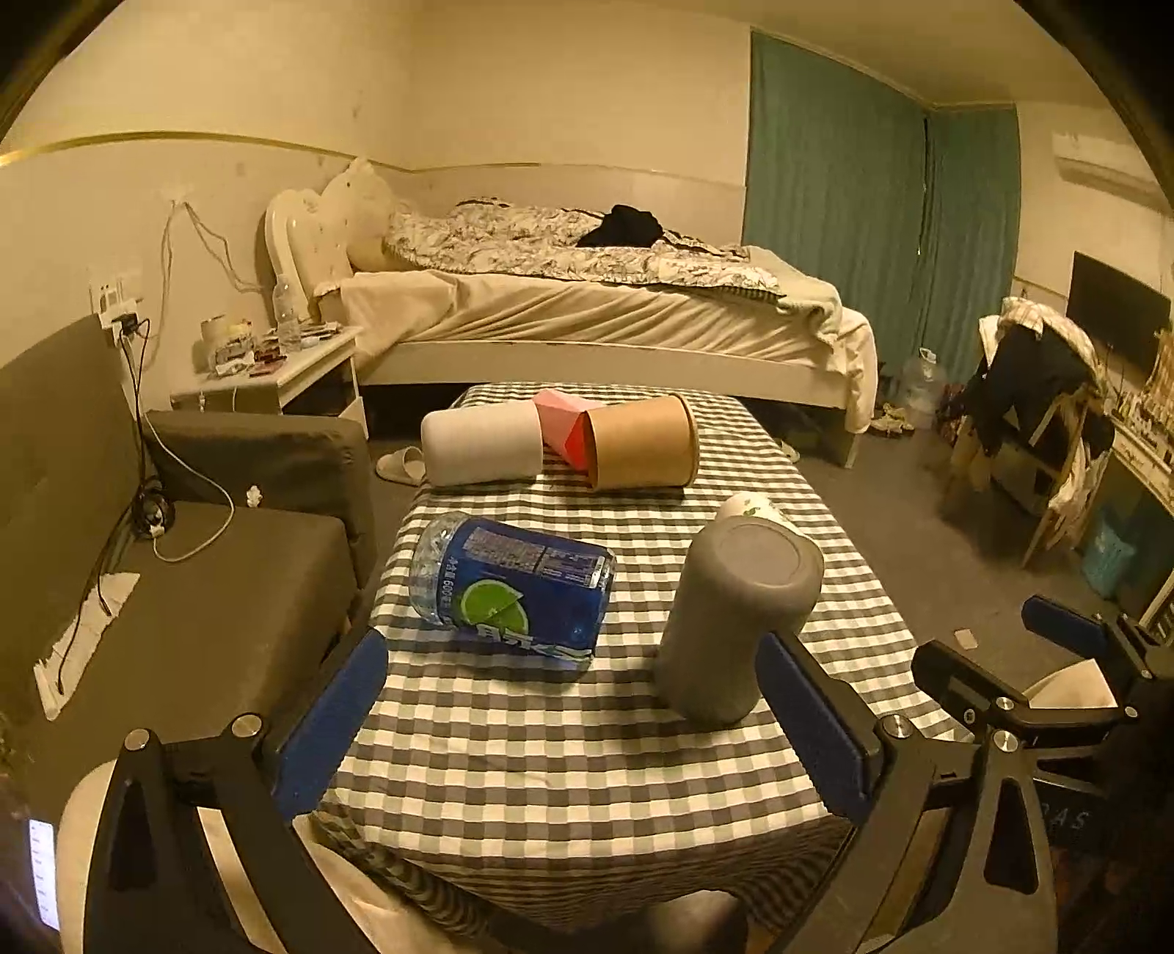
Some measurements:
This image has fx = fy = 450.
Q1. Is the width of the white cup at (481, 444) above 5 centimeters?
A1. yes

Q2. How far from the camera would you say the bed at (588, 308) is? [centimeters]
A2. 127.1

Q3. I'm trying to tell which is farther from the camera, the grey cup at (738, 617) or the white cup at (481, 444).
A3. white cup

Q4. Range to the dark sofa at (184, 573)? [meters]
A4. 0.524

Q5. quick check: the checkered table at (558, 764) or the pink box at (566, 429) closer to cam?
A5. checkered table

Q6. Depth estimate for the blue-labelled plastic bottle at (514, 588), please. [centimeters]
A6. 23.0

